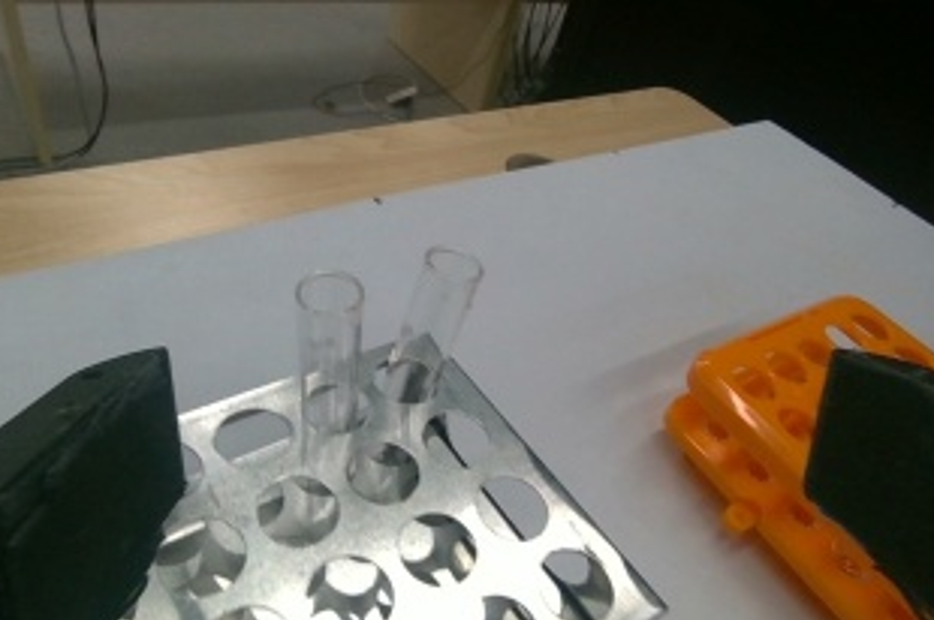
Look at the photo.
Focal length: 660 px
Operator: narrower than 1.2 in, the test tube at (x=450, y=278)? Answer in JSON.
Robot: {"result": true}
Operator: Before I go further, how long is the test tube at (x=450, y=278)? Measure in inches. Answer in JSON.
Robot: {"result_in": 1.7}
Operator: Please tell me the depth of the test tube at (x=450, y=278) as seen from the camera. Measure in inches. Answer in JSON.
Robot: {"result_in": 6.3}
